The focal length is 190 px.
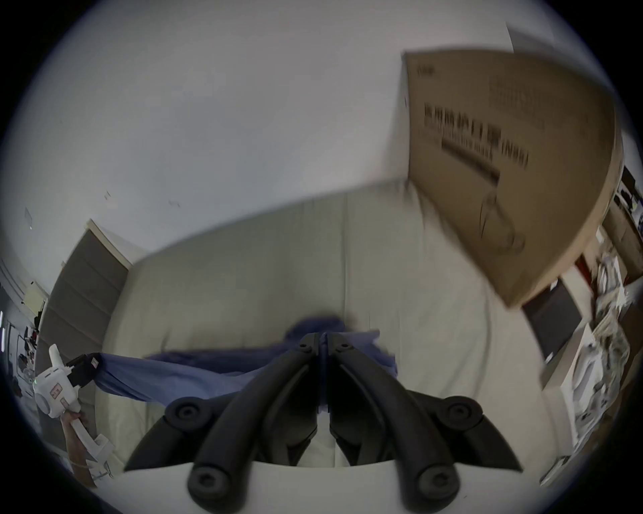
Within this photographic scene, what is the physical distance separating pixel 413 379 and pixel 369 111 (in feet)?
2.324

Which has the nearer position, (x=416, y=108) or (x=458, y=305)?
(x=458, y=305)

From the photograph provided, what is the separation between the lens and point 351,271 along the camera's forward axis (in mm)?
425

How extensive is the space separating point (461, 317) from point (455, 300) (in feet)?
0.125

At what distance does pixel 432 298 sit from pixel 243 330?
0.407 m

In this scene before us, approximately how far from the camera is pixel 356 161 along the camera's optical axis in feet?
2.011

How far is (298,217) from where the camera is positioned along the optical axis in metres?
0.598

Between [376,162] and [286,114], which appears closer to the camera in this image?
[286,114]

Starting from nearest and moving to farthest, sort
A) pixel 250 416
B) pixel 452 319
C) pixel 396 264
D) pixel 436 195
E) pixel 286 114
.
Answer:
pixel 250 416, pixel 452 319, pixel 396 264, pixel 286 114, pixel 436 195

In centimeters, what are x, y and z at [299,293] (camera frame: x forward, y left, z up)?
(41.3, 4.8, -8.1)

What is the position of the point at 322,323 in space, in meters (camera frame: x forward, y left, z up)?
(0.356, -0.001, -0.128)

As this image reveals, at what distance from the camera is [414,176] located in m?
0.621

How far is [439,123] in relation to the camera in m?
0.368

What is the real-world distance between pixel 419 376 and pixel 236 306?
0.413m

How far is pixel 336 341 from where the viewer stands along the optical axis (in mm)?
95

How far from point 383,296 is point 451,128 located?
0.455 metres

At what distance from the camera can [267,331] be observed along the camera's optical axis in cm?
36.5

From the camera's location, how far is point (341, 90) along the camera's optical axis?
0.421 metres

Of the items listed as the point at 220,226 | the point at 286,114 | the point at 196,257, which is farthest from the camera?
the point at 220,226

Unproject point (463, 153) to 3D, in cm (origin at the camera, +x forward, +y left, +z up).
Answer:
(33.0, -34.4, 25.3)

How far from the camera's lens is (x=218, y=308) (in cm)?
42.6

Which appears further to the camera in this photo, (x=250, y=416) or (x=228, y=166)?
(x=228, y=166)

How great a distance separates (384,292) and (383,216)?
24.9 centimetres
